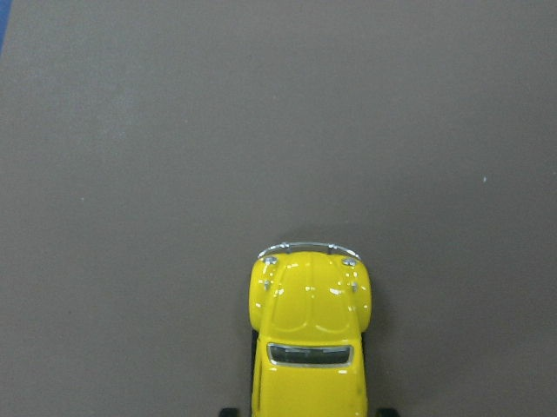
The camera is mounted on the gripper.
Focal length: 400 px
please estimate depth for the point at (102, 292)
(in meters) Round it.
0.18

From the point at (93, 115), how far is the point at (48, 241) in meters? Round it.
0.06

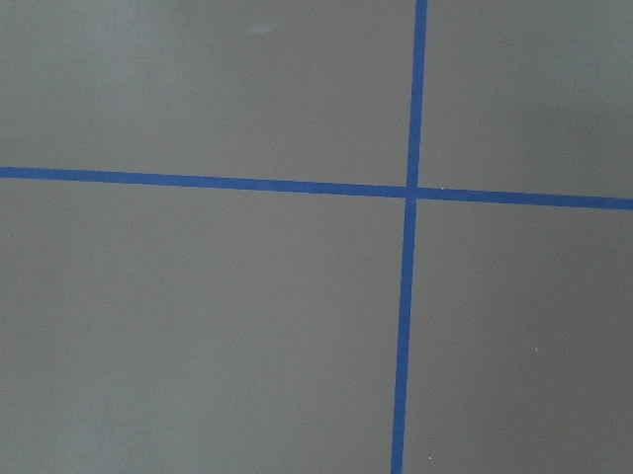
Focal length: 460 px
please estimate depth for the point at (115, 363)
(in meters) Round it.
0.41

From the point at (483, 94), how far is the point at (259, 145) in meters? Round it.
0.20

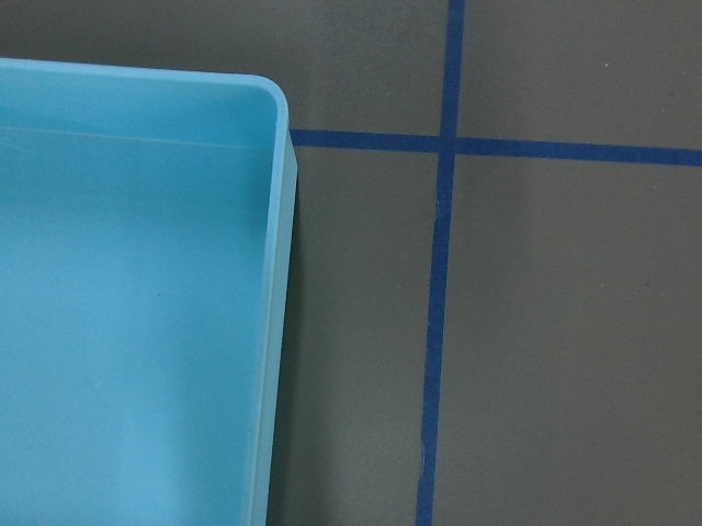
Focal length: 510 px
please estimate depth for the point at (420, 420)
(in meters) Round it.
0.32

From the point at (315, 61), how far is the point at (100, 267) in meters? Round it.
0.19

